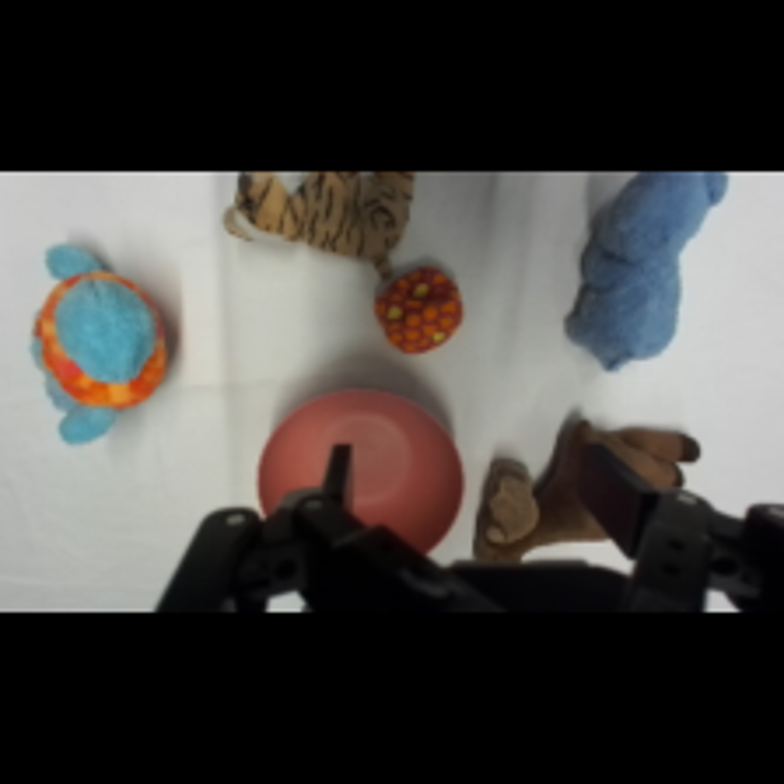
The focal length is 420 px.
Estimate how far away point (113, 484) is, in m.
0.420
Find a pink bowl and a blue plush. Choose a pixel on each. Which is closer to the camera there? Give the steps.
Pink bowl: pixel (407, 467), depth ≈ 41.1 cm
Blue plush: pixel (628, 309), depth ≈ 33.2 cm
Comparison: 33.2 < 41.1
Answer: blue plush
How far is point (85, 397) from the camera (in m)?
0.314
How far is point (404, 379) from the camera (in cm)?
39.7
